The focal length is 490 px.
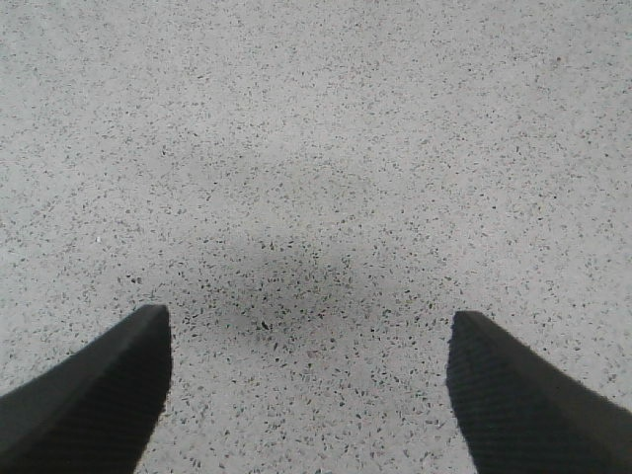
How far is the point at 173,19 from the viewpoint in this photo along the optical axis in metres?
0.392

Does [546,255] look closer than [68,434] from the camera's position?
No

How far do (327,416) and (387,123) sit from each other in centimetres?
19.8

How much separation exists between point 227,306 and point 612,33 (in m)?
0.357

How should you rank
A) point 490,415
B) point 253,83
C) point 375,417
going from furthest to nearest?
point 253,83 → point 375,417 → point 490,415

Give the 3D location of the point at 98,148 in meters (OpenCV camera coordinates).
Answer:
(-0.149, -0.053, 0.339)

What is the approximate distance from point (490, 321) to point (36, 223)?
300mm

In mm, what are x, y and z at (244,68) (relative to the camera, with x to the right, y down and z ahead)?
(-52, -119, 369)

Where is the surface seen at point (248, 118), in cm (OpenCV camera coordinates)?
(-4.6, -7.6, 34.9)

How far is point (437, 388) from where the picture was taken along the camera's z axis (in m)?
0.268

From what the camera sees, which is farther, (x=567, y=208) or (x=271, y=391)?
(x=567, y=208)

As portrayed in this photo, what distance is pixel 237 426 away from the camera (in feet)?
0.860

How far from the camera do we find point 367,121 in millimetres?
346

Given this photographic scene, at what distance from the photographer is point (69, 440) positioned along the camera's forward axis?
0.071 m

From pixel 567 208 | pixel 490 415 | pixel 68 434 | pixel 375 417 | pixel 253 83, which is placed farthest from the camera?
pixel 253 83

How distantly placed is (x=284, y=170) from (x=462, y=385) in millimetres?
239

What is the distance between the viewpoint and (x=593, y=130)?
0.341m

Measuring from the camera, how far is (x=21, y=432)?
0.064 metres

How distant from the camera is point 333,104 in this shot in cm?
35.4

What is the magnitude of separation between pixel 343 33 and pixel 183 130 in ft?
0.485

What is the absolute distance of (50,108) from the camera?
13.97 inches

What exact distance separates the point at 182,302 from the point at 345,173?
5.28 inches

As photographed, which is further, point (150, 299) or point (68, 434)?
point (150, 299)
